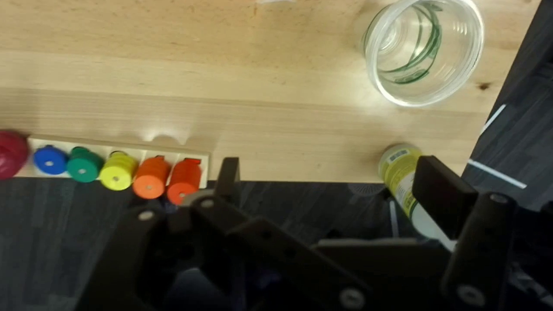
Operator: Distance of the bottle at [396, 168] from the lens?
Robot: Around 42.9 centimeters
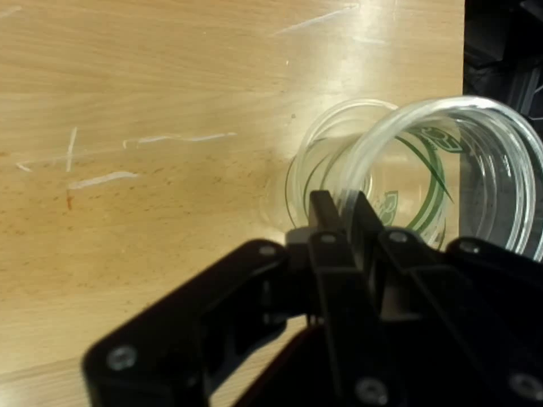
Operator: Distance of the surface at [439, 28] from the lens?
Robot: Around 35.9 centimeters
